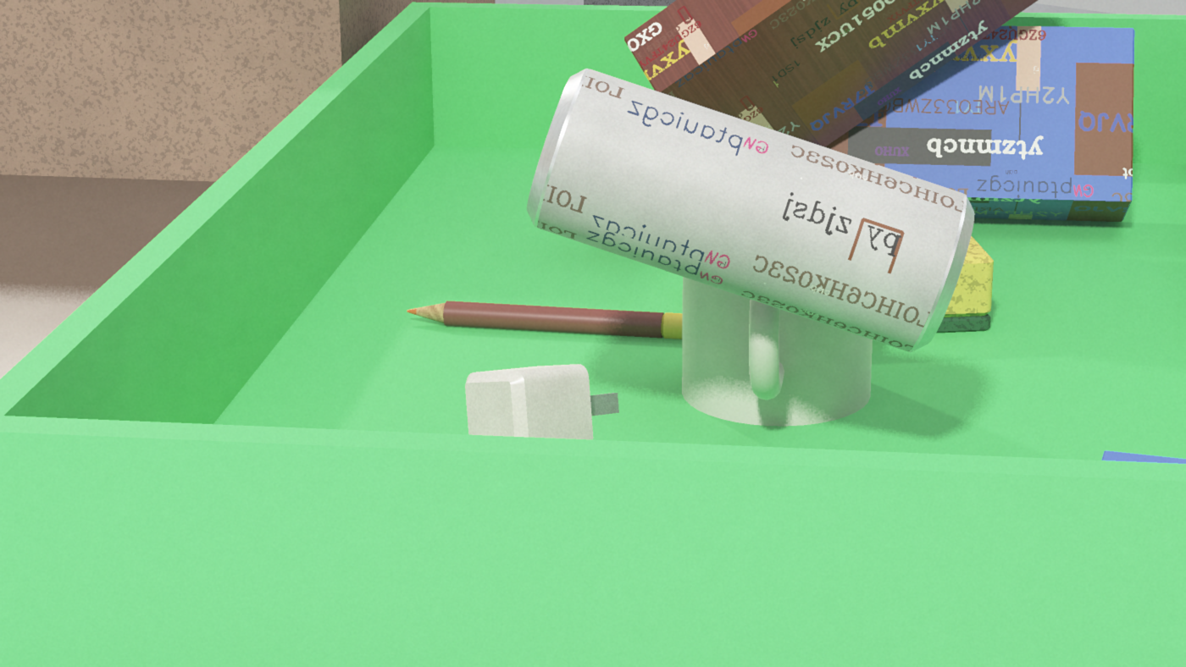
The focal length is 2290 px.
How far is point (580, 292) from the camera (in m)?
0.940
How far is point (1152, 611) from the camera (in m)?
0.572
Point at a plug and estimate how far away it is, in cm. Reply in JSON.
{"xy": [535, 402], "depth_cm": 67.2}
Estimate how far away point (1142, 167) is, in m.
1.122
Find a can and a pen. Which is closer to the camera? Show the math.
Can: at (750, 211), depth ≈ 69.9 cm
Pen: at (555, 319), depth ≈ 88.6 cm
Compare the depths: 69.9 < 88.6
Closer: can
